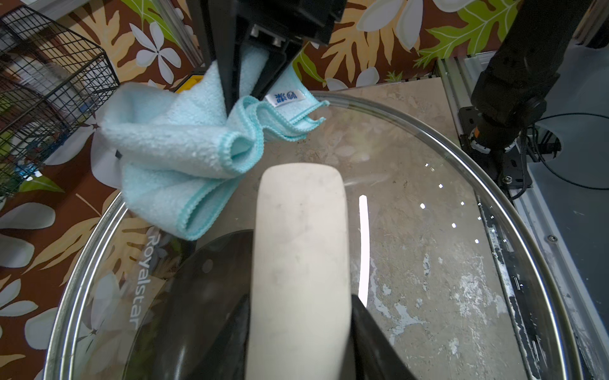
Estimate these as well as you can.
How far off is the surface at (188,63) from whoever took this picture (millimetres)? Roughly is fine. 711 mm.
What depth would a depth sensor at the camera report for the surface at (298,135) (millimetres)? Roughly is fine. 168 mm.
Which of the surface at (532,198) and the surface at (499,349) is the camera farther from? The surface at (532,198).
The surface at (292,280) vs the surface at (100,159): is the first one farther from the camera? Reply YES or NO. NO.
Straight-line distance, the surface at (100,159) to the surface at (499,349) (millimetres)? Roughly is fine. 778 mm.
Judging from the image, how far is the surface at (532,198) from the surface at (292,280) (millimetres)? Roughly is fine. 471 mm.
